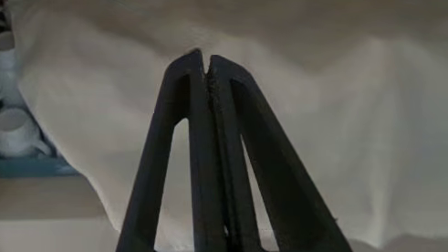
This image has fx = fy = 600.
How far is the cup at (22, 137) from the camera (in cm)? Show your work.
Real size ≈ 7.3 cm
Opposite edges: (22, 110), (22, 157)
Size in pixels = 157 − 110 = 47 px
Distance = focal length × real size ÷ size in pixels = 600 × 7.3 ÷ 47 = 93.2 cm
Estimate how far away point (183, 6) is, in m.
0.848
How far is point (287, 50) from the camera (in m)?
0.788
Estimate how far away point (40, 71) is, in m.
0.855
